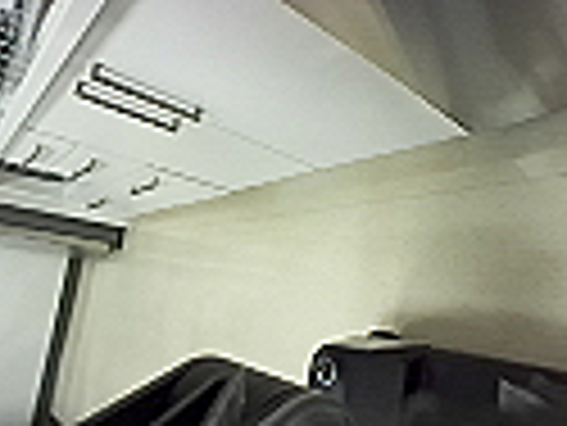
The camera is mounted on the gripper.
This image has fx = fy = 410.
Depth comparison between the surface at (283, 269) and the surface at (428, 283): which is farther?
the surface at (283, 269)
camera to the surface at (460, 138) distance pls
about 1.002 metres
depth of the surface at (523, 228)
about 0.844 metres
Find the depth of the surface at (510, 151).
about 0.899 metres
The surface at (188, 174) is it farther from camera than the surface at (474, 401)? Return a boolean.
true
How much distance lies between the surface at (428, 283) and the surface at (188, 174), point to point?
about 0.868 metres
